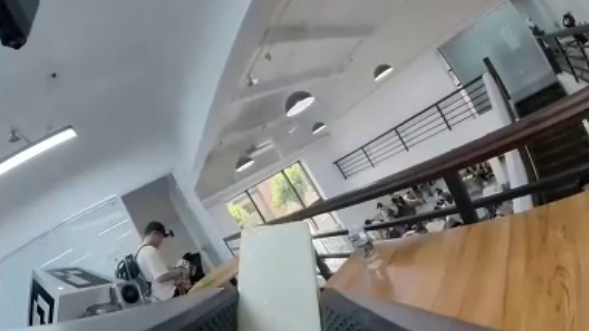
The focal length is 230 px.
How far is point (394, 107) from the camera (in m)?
5.318
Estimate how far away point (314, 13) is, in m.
3.387
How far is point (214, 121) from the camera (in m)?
2.094
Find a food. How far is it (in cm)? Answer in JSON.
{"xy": [282, 286], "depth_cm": 10.2}
